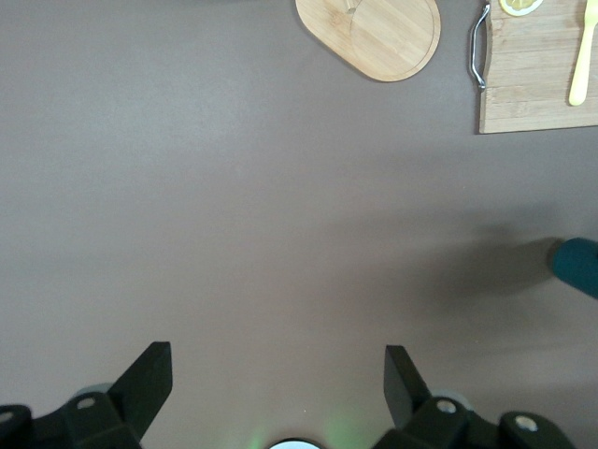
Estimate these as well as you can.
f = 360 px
**Question:** What's the camera's distance to the spot at pixel <272, 188>?
a: 57.6 cm b: 273.4 cm c: 125.5 cm
**Answer:** a

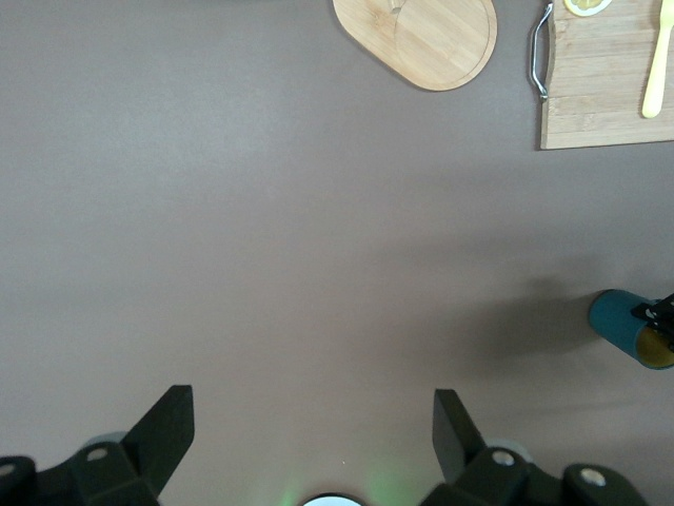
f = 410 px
**Question:** What's the camera's distance to the spot at pixel <529, 343>?
a: 29.6 cm b: 132.0 cm c: 62.5 cm
**Answer:** c

